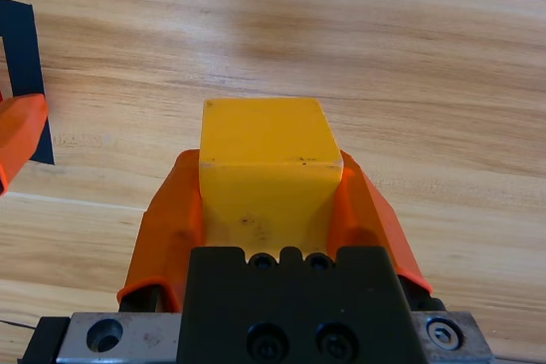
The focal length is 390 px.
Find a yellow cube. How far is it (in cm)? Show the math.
Pixel: (272, 164)
Endpoints: (200, 177), (340, 177)
Apparent size = 340 - 200 = 140 px
Physical size ≈ 4.2 cm
Depth = focal length · physical size / apparent size = 390 · 4.2 / 140 = 11.7 cm
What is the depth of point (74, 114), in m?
0.24
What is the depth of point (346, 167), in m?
0.13
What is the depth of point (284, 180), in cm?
11.8
